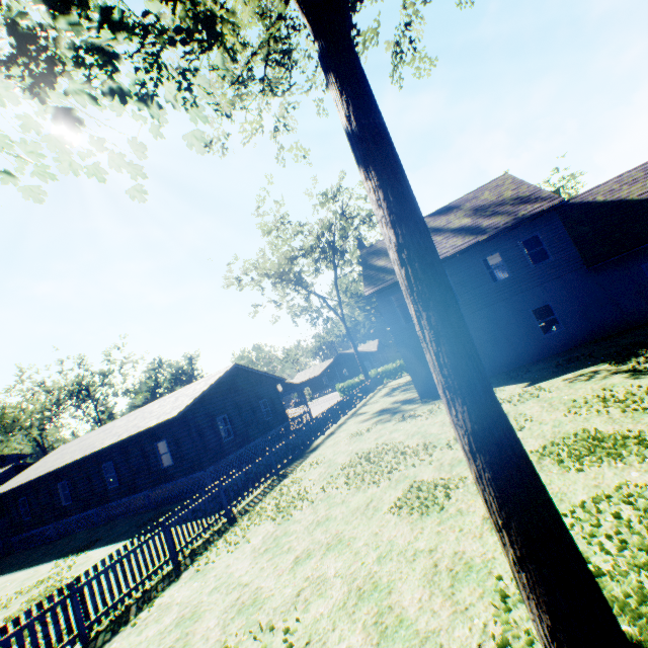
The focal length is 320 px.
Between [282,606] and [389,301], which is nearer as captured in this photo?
[282,606]

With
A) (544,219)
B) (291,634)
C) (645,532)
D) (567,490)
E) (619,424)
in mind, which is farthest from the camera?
(544,219)

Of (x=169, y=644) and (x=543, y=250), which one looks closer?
(x=169, y=644)

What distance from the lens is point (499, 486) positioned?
3.05 meters

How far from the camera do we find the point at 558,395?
10.4 m

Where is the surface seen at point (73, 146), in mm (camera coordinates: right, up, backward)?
(-5922, 4199, -7656)

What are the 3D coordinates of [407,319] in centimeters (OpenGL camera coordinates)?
(504, 28, -1956)

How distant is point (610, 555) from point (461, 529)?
2.16 metres

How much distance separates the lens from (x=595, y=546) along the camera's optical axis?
4.20m

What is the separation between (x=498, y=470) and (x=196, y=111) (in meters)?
10.5

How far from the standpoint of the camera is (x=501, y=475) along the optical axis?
3023 mm

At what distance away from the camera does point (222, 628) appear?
5645 mm

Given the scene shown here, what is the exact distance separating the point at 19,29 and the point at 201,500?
12.6 metres

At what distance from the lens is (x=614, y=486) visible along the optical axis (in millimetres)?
5168

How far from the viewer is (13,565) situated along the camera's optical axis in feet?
64.3

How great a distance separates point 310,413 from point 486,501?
1161 inches

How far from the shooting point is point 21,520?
2436 centimetres

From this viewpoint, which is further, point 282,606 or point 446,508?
point 446,508

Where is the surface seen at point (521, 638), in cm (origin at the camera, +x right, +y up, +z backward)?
(210, -334, -344)

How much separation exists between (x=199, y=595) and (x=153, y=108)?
1140 cm

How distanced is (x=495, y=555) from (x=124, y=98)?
38.0 ft

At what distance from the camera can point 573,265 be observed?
53.4 ft

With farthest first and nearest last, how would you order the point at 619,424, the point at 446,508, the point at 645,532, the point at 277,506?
the point at 277,506 > the point at 619,424 > the point at 446,508 > the point at 645,532
